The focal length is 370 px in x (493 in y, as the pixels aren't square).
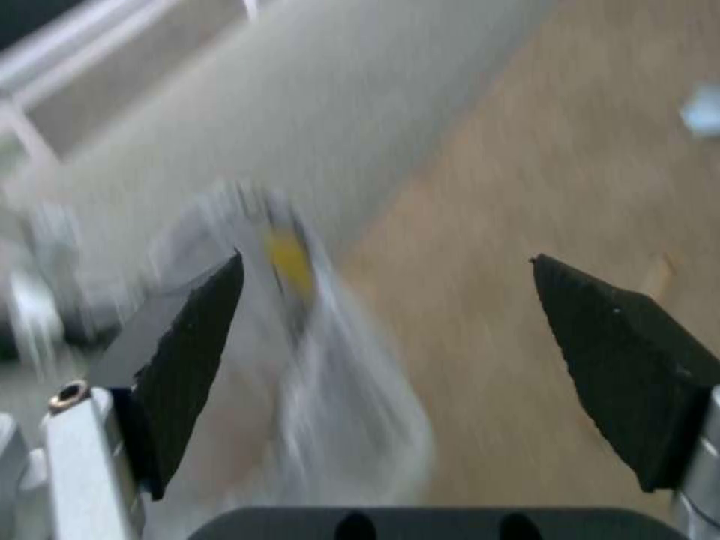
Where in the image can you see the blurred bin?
(330, 391)

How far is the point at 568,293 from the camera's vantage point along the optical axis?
10.6cm
